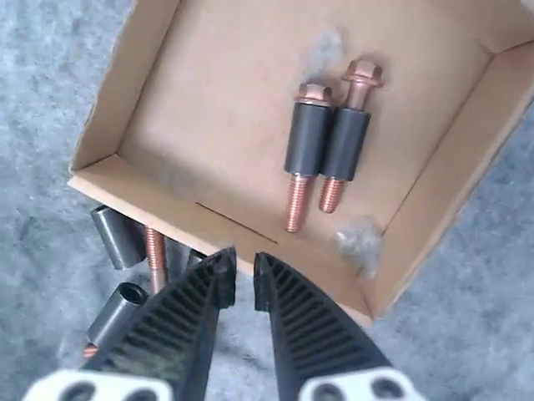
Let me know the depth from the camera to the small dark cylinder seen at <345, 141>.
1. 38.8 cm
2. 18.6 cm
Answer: 2
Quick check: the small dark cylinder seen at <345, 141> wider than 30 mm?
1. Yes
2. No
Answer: 2
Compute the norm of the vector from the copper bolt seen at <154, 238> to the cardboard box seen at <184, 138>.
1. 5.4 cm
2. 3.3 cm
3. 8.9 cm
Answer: 1
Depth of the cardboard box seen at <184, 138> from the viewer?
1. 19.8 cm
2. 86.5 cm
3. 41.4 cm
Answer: 1
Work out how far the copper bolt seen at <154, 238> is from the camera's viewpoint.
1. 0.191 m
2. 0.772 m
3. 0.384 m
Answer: 1
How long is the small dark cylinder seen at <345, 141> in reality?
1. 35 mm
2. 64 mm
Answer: 1
